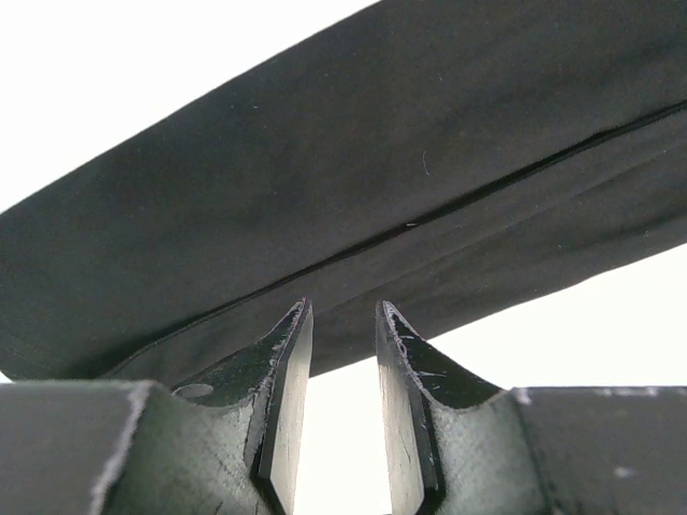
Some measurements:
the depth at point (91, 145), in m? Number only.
0.183

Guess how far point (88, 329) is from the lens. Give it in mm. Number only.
229

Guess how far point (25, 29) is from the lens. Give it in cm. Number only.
16.0

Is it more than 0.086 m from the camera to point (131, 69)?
Yes

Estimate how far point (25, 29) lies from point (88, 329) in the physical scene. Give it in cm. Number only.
14.6

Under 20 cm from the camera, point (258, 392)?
Yes

